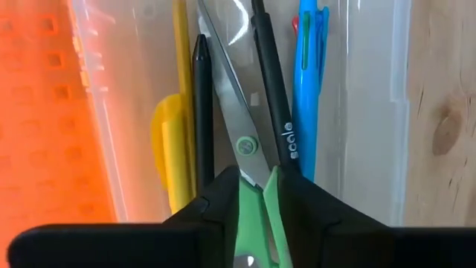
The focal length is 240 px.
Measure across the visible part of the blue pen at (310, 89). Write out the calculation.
Physical size ≈ 1.4 cm
Opposite edges: (294, 88), (320, 91)
Size in the image = √((320 − 294)² + (91 − 88)²) = 26 px
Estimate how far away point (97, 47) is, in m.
0.121
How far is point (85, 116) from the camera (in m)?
0.129
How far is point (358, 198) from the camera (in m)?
0.153
